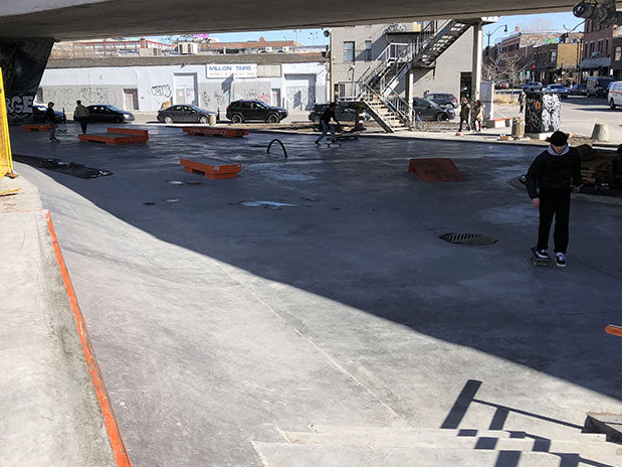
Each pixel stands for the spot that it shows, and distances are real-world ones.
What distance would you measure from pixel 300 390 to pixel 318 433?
0.87 m

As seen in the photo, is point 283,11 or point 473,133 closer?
point 283,11

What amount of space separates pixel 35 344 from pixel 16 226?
127 inches

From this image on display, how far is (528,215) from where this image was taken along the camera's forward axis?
1241 centimetres

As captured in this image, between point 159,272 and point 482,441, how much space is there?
17.7 feet

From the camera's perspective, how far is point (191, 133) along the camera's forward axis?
32897mm

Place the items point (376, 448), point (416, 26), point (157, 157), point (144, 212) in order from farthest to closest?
point (416, 26) → point (157, 157) → point (144, 212) → point (376, 448)

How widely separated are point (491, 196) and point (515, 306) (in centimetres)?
746

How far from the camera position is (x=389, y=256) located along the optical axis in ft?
31.5

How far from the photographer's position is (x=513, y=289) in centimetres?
806

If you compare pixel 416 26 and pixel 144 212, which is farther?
pixel 416 26

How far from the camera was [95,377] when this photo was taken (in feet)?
10.7

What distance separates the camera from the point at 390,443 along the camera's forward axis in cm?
421

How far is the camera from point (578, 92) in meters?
79.9

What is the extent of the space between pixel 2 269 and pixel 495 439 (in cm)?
419

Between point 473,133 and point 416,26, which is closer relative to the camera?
point 473,133

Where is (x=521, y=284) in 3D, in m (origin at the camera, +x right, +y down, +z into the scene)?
(2.86, 0.69, 8.25)

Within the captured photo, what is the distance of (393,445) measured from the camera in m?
4.17

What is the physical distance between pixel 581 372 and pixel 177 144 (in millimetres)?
24373

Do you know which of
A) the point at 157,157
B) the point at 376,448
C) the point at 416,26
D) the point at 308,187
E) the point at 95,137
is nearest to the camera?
the point at 376,448

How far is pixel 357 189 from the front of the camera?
15.5 meters

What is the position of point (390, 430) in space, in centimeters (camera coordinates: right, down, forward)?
(59, 146, 449)

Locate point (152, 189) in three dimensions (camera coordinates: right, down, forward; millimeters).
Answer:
(-4144, -1142, 15238)
